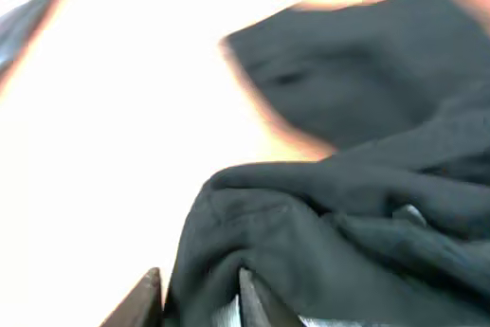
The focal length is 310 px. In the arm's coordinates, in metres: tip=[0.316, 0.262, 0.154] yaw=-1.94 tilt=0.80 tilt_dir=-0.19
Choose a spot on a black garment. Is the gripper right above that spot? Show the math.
Black garment: at (354, 69)
Going straight down, the gripper lands at: (245, 283)
Error right in the image ≈ 0.101 m
Error up in the image ≈ 0.170 m
Image right, in the arm's axes = (cos(yaw), sin(yaw)) = (cos(-1.94), sin(-1.94)) = (-0.361, -0.933)
Image up, in the arm's axes = (-sin(yaw), cos(yaw)) = (0.933, -0.361)
Move = error right × image right + error up × image up = 0.101 × (-0.361, -0.933) + 0.170 × (0.933, -0.361) = (0.122, -0.156) m
New position = tip + move = (0.316, 0.262) + (0.122, -0.156) = (0.438, 0.106) m
Length of the move = √(0.122² + (-0.156)²) = 0.198 m
Lined up (within 0.02 m)? 0.198 ≥ 0.02, so no
